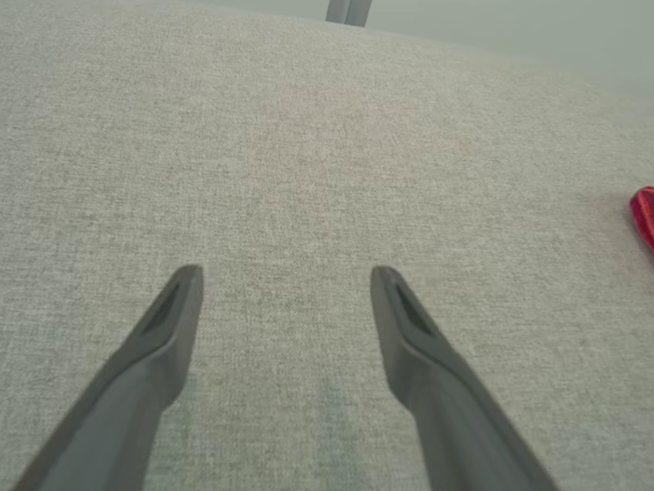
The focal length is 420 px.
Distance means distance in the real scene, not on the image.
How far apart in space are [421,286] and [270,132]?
0.342 feet

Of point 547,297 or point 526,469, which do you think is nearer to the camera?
point 526,469

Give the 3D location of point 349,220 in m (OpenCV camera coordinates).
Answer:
(0.009, -0.010, 0.181)

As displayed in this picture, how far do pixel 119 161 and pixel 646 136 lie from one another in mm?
335

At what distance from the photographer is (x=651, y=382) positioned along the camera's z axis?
0.17 m

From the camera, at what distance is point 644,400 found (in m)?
0.16

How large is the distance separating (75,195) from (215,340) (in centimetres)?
8.2

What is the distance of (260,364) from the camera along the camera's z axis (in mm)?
131

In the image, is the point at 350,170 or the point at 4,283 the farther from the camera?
the point at 350,170

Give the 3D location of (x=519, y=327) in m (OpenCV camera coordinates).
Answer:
(0.072, 0.031, 0.167)

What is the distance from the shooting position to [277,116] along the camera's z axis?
21.9cm

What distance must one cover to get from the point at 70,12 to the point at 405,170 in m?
0.23

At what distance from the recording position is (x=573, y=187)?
0.784ft

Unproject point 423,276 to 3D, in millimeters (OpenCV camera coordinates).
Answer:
(37, 13, 170)

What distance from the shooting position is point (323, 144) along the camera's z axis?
0.21m

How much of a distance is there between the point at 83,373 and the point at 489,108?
26.7cm

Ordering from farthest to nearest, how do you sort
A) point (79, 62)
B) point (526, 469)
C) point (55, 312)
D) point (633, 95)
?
1. point (633, 95)
2. point (79, 62)
3. point (55, 312)
4. point (526, 469)

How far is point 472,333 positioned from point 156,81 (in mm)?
195

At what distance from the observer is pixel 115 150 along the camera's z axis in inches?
6.82

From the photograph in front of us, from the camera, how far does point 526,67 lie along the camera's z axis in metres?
0.35

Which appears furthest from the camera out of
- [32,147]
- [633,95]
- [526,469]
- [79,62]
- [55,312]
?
[633,95]

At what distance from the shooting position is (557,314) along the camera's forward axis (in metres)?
0.18

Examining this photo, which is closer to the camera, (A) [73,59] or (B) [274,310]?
(B) [274,310]
